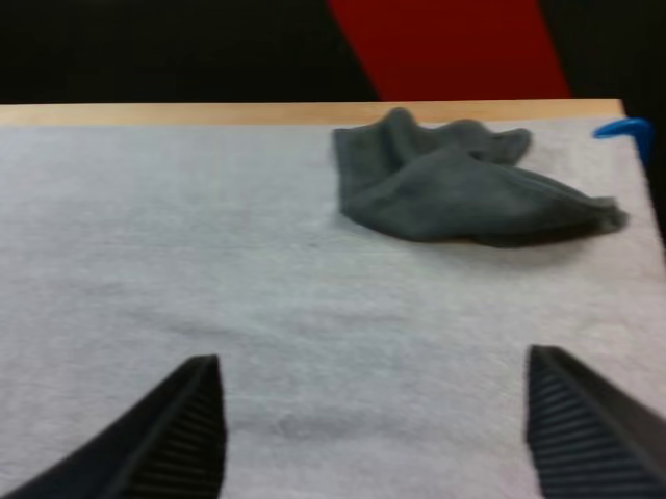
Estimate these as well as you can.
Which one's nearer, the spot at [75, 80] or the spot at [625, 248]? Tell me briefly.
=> The spot at [625, 248] is the nearer one.
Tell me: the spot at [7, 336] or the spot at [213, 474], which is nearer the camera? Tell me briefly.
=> the spot at [213, 474]
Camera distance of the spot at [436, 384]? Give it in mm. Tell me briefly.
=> It's 477 millimetres away.
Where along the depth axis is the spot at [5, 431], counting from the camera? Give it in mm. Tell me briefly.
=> It's roughly 495 millimetres from the lens.
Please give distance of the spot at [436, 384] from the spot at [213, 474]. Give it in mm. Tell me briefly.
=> That's roughly 382 millimetres.
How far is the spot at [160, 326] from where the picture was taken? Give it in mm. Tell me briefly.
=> Close to 547 millimetres.
